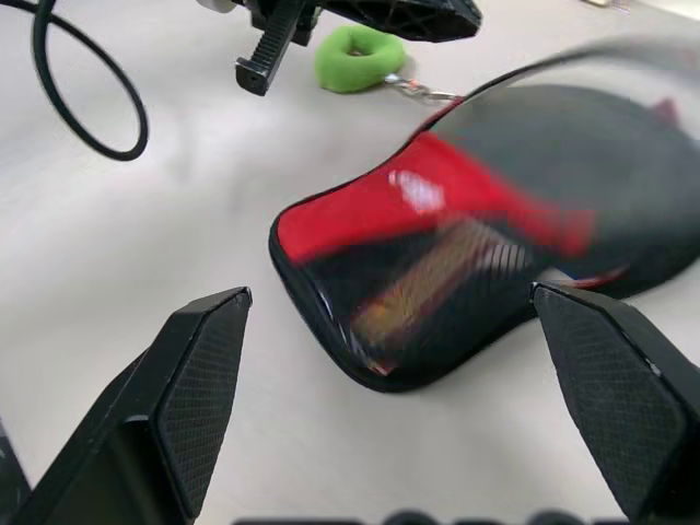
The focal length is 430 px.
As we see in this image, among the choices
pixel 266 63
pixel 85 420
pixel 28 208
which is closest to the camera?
pixel 85 420

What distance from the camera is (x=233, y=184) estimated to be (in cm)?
27.5

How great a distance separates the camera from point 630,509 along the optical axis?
0.07 m

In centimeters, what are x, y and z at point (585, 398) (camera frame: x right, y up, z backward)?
(4.6, -2.6, -8.2)

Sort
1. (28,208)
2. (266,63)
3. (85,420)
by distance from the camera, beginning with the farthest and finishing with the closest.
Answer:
(28,208) → (266,63) → (85,420)

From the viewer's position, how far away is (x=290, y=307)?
22.8 cm

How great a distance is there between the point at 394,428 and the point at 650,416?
138 mm

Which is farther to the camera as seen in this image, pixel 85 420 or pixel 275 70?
pixel 275 70

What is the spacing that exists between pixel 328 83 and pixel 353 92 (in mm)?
22

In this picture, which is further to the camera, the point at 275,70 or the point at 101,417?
the point at 275,70

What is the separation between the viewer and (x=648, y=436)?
65 mm

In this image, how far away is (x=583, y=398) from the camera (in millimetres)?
83

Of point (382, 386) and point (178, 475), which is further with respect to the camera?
point (382, 386)

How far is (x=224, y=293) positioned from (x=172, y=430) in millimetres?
38

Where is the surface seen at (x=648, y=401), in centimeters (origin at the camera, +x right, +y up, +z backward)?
(4.6, -2.1, -6.5)

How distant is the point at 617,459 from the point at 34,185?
32.8cm

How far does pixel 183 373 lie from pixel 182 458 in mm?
13

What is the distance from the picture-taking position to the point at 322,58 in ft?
1.04

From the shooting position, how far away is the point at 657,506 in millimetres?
63

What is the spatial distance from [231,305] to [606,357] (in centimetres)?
7.3

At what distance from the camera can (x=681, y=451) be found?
6.1 centimetres

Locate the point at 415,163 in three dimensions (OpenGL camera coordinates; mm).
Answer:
(38, 54, -236)

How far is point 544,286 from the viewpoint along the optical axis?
0.338ft
